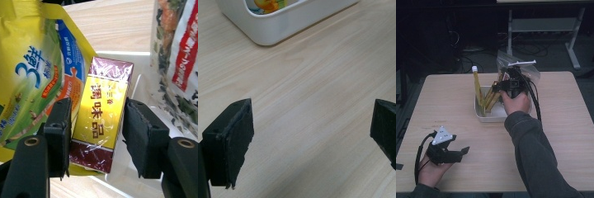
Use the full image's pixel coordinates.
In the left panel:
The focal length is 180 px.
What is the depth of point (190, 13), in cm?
8.8
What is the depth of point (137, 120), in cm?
8.2
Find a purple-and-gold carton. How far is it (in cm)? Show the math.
Location: (102, 113)
Edges: (87, 168), (114, 60)
Apparent span = sqrt((114 - 87)^2 + (168 - 60)^2) = 111 px
Actual span: about 5.9 cm
Distance from the camera = focal length * actual span / apparent span = 180 * 5.9 / 111 = 9.6 cm
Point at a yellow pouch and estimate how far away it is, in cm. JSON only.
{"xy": [12, 78], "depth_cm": 12.8}
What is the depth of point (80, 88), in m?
0.180
